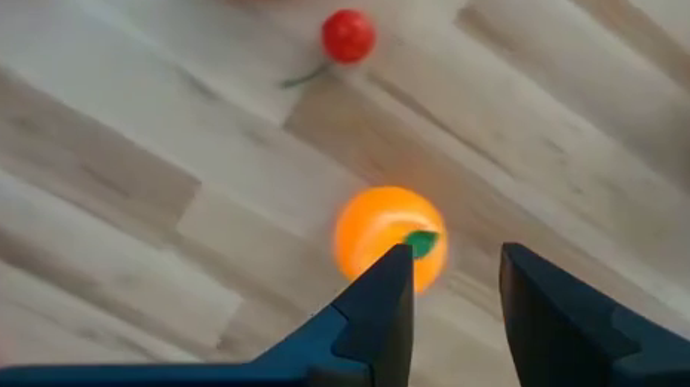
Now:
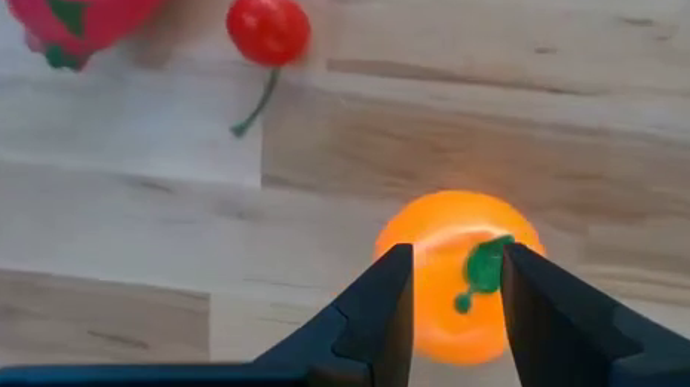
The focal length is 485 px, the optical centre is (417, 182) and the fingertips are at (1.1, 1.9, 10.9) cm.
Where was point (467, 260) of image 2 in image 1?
[407, 236]
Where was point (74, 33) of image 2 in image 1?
out of view
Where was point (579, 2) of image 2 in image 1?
[529, 118]
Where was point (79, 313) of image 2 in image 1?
[84, 149]
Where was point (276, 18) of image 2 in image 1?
[358, 36]
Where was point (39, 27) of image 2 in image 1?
out of view
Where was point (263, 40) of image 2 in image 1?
[343, 46]
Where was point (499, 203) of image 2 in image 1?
[432, 210]
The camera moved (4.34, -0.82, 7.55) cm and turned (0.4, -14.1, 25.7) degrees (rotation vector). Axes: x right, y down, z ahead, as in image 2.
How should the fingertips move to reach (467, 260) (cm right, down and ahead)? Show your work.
Match in image 1: (407, 236)
Lens distortion: small
Corrected for the turn = (407, 236) rotated by (-0.4, 14.1, -25.7) degrees = (551, 213)
Shift in x = 551 - 467 = 84 px
Pixels from centre = 551 - 417 = 134 px
Depth = (focal length * move right - pixels from centre * move ahead) / shift = (485 * 4.34 - 134 * 7.55) / 84 = (2104.9 - 1011.7) / 84 = 1093.2 / 84 = 13.0 cm
Right of the camera = (x - centre x) * depth / focal length = (467 - 417) * 13.0 / 485 = 1.3 cm
Down from the camera = (y - centre y) * depth / focal length = (260 - 182) * 13.0 / 485 = 2.1 cm
From the fingertips = (right, down, depth) - fingertips = (1.3, 2.1, 13.0) - (1.1, 1.9, 10.9) = (0.2, 0.2, 2.1) cm
Would the fingertips close on that exact spot? no
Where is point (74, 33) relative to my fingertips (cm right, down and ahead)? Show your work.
Match in image 1: out of view, so can't triangulate
Estimated depth ≈ 13.7 cm
Right of the camera = (x - centre x) * depth / focal length = (74 - 417) * 13.7 / 485 = -9.7 cm
Down from the camera = (y - centre y) * depth / focal length = (33 - 182) * 13.7 / 485 = -4.2 cm
From the fingertips = (right, down, depth) - fingertips = (-9.7, -4.2, 13.7) - (1.1, 1.9, 10.9) = (-10.8, -6.1, 2.8) cm
Would the fingertips close on that exact spot? no
